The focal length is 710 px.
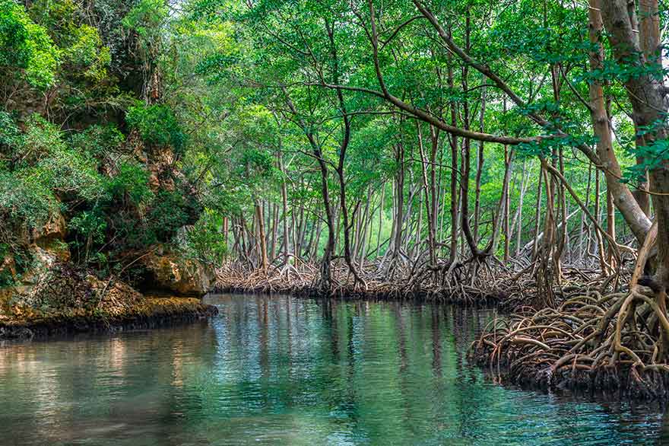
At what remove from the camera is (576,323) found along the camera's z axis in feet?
31.0

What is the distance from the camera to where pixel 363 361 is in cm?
1092

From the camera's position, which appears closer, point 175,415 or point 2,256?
point 175,415

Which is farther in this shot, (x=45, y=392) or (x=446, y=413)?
(x=45, y=392)

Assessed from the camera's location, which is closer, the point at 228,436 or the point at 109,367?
the point at 228,436

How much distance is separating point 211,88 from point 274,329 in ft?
27.1

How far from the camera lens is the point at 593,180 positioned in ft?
116

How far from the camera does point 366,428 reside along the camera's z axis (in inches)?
271

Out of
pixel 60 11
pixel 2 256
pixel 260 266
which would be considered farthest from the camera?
pixel 260 266

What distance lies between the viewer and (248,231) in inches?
1341

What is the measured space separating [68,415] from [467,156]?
44.4 ft

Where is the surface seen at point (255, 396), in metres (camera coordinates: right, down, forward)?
(-0.95, 2.08, 8.48)

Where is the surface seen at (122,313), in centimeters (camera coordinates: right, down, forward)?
(-496, 210, 1655)

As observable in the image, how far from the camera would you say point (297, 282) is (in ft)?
91.6

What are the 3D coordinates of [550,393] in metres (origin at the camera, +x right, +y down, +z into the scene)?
(2.44, 1.93, 8.01)

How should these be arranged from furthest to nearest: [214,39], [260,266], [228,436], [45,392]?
[260,266]
[214,39]
[45,392]
[228,436]

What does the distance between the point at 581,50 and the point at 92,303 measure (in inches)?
465

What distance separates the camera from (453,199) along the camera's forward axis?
21.1 metres

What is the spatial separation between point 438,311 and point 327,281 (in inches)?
291

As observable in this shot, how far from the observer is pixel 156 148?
762 inches

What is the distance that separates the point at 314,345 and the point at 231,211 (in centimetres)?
800

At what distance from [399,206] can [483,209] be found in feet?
46.2

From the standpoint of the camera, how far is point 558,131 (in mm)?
7605
